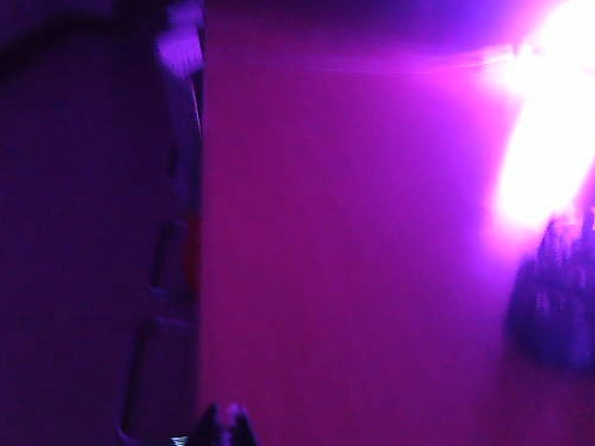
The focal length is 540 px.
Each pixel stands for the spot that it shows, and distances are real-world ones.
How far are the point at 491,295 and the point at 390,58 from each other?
4.001 ft

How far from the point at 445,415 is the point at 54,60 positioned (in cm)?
479.7

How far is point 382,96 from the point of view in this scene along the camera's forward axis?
1136 mm

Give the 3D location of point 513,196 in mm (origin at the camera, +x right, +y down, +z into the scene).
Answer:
(272, -34, 700)

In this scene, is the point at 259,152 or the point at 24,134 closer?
the point at 259,152

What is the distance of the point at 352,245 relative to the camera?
524mm

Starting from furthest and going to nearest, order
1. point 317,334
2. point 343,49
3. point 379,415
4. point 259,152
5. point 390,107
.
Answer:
point 343,49 → point 390,107 → point 259,152 → point 317,334 → point 379,415

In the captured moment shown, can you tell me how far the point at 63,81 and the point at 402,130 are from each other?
3.698 meters

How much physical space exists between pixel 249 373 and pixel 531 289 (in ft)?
0.679

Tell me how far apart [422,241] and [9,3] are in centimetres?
425.8

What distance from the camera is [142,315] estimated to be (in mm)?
1745

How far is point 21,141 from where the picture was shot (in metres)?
2.889

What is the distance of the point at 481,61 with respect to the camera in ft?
5.596

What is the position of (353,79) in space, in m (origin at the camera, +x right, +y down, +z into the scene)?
(0.130, -0.331, 1.257)

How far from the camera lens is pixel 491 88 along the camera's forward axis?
1.353 metres

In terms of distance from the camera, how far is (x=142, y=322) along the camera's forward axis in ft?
5.626

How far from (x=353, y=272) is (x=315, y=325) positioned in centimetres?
9.1

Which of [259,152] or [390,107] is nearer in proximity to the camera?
[259,152]

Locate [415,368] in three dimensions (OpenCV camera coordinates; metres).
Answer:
(0.079, 0.098, 0.374)

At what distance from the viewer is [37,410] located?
4.486ft

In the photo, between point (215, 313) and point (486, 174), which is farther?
point (486, 174)

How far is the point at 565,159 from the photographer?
0.874 metres

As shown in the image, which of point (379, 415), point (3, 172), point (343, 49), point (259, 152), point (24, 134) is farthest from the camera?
point (24, 134)
